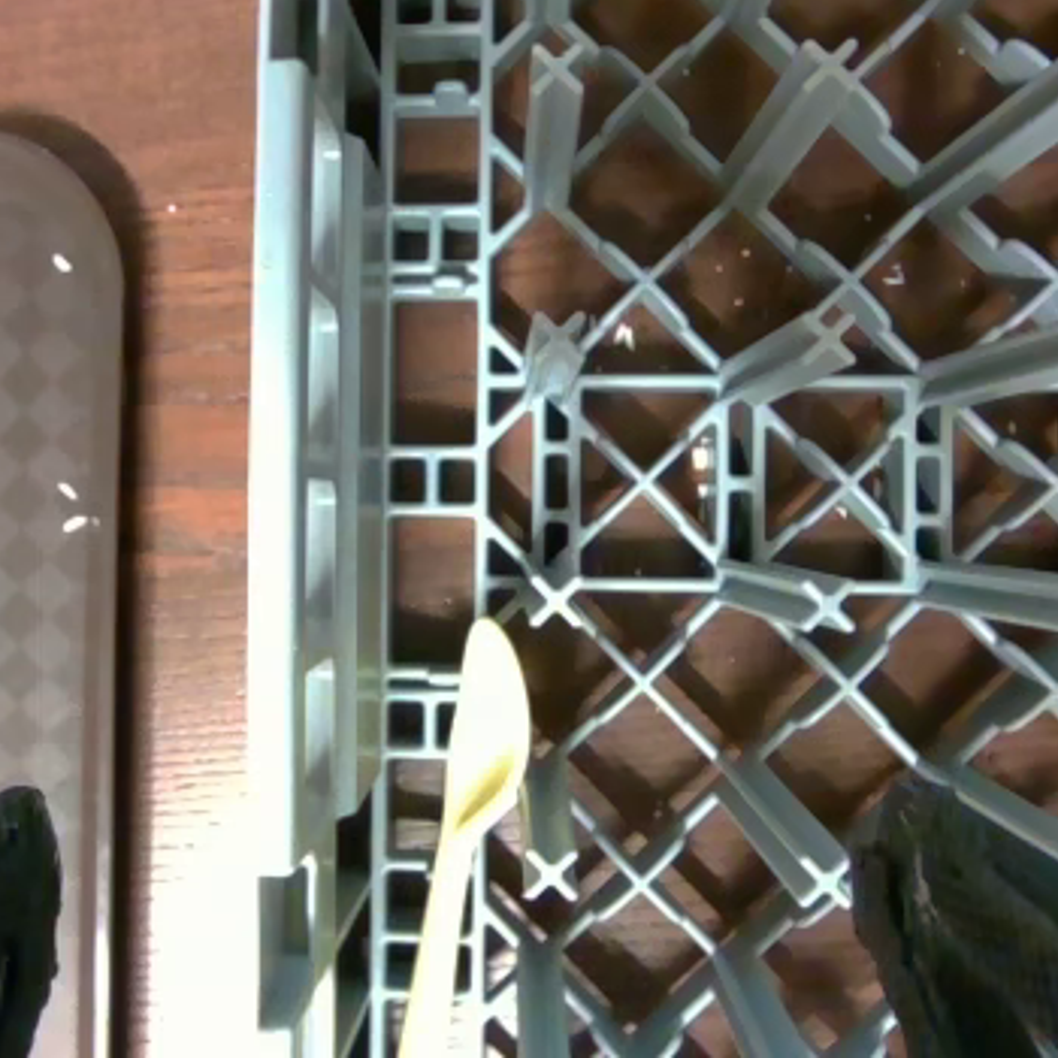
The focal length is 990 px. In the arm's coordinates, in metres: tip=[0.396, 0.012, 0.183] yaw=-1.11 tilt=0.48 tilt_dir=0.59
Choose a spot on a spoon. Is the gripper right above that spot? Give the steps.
Spoon: pixel (491, 711)
Spot straight below the gripper: (488, 673)
Offset right in the image ≈ 0.001 m
Offset up in the image ≈ -0.009 m
Image right, in the arm's axes = (cos(yaw), sin(yaw)) = (cos(-1.11), sin(-1.11)) = (0.445, -0.896)
Image up, in the arm's axes = (-sin(yaw), cos(yaw)) = (0.896, 0.445)
Move = offset right × image right + offset up × image up = 0.001 × (0.445, -0.896) + (-0.009) × (0.896, 0.445) = (-0.008, -0.005) m
Goal = tip + move = (0.396, 0.012) + (-0.008, -0.005) = (0.388, 0.007) m
Distance to move = √((-0.008)² + (-0.005)²) = 0.009 m
Lined up (within 0.02 m)? 0.009 < 0.02, so yes
